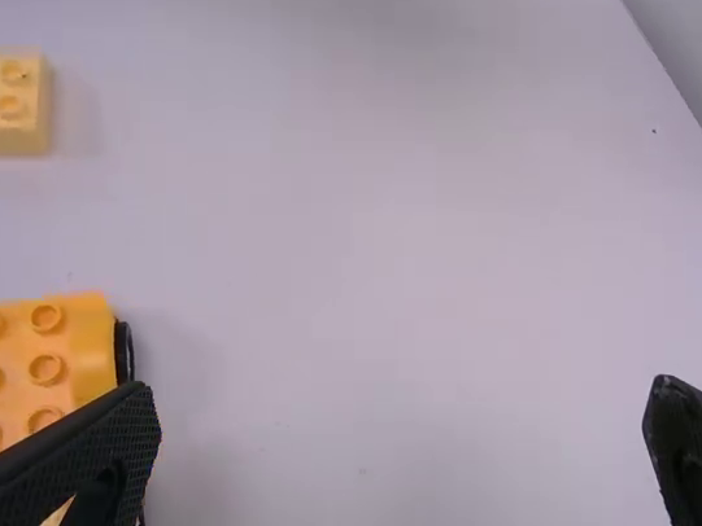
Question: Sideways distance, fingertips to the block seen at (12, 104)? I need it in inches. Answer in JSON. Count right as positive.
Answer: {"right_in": -5.7}

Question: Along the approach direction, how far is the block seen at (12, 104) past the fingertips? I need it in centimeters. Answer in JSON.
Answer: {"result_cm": 11.8}

